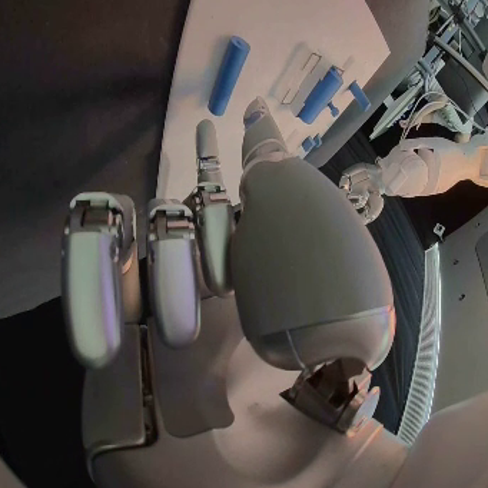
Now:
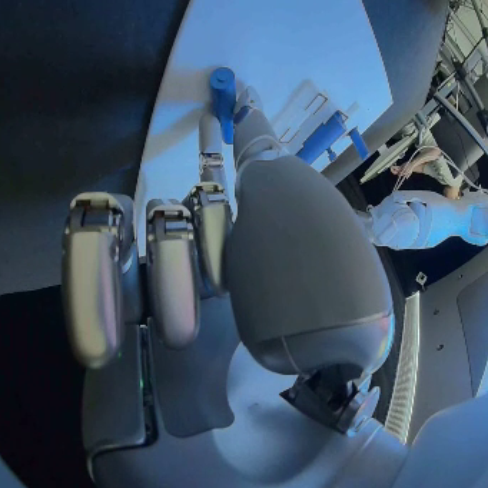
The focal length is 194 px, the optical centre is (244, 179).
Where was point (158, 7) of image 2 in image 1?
[164, 6]
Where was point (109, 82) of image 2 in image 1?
[129, 77]
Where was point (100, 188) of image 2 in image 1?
[126, 175]
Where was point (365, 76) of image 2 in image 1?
[357, 31]
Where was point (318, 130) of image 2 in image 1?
[317, 87]
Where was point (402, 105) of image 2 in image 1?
[401, 54]
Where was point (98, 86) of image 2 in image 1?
[119, 82]
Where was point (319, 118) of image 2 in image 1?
[316, 75]
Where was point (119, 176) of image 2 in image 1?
[140, 162]
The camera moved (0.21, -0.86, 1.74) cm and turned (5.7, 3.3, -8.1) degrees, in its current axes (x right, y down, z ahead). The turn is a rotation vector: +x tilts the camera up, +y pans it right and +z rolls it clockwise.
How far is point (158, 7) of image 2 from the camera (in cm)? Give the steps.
Match in image 1: (164, 6)
Lens distortion: too large to triangulate
Depth: about 6.7 cm
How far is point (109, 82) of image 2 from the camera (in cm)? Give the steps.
Match in image 1: (129, 77)
Lens distortion: too large to triangulate
Depth: about 8.0 cm
